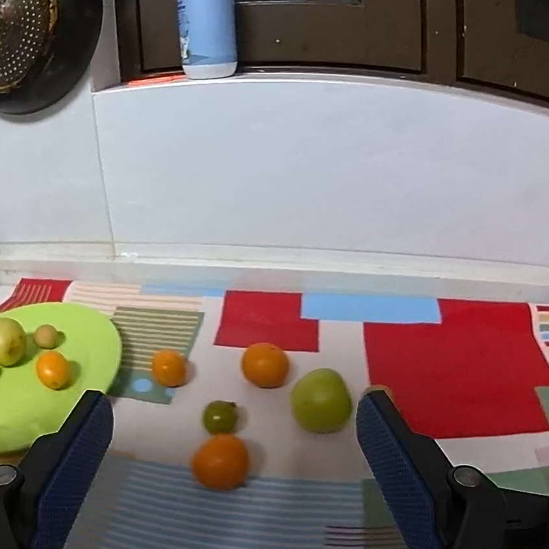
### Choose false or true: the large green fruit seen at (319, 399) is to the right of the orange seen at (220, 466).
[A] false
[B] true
B

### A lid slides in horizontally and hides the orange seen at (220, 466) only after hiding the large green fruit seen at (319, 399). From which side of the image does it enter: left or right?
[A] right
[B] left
A

